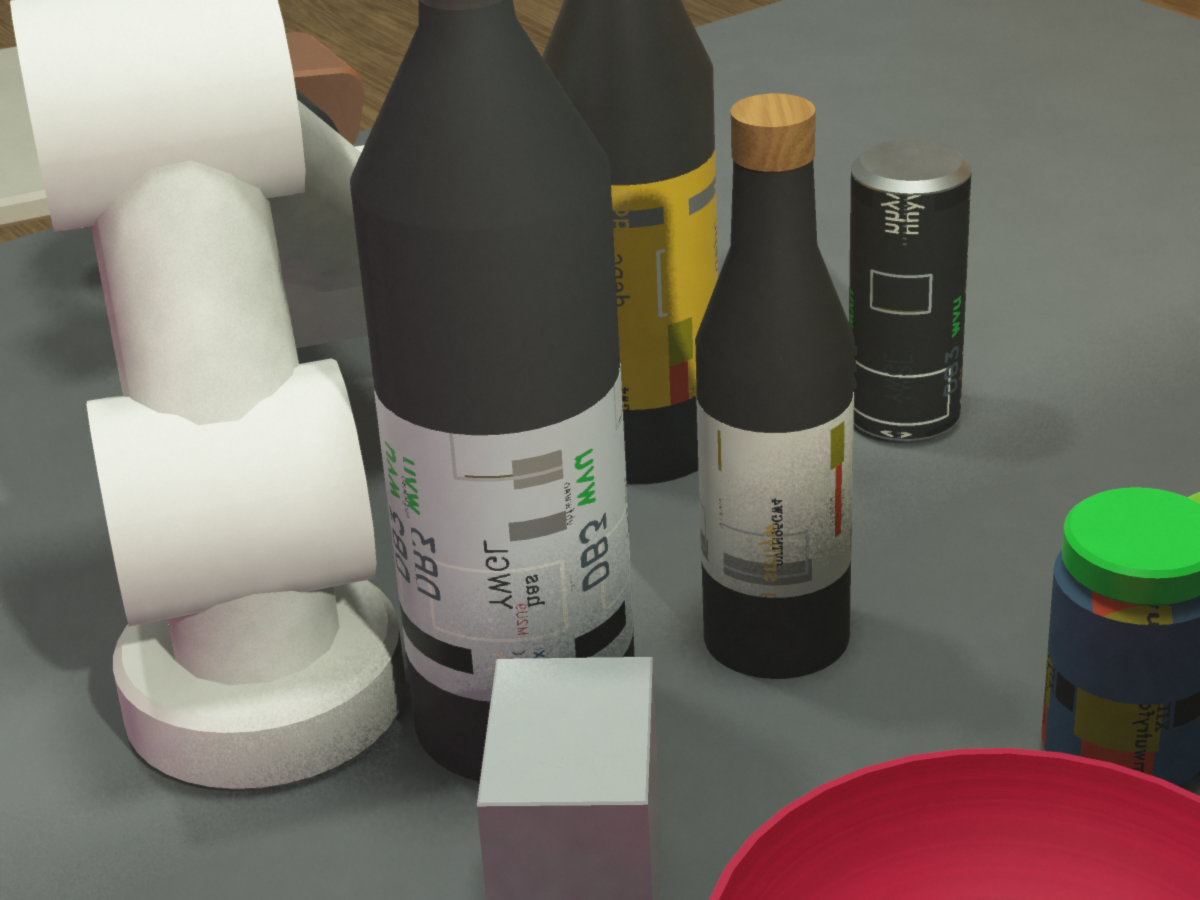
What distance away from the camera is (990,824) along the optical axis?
736 mm

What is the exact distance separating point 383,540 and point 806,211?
0.922 ft

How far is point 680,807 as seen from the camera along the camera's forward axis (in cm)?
79.9

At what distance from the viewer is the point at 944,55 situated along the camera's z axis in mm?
1412

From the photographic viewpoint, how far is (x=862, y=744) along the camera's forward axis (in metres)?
0.825

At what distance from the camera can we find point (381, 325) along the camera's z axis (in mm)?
731

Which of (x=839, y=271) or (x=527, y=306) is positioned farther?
(x=839, y=271)

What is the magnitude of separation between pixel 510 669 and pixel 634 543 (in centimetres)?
22.0

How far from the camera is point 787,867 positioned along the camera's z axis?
2.337 ft

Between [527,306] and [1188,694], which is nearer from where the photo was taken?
[527,306]

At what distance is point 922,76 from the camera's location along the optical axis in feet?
4.540

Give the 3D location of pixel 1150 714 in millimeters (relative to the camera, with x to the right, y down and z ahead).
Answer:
(195, 94, 765)

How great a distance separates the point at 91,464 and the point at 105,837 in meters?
0.271

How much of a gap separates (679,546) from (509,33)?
0.313 meters

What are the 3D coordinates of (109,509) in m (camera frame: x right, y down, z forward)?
(-0.173, 0.021, 0.760)

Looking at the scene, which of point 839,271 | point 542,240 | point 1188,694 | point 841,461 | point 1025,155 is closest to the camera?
point 542,240

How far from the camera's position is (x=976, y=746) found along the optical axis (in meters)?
0.821
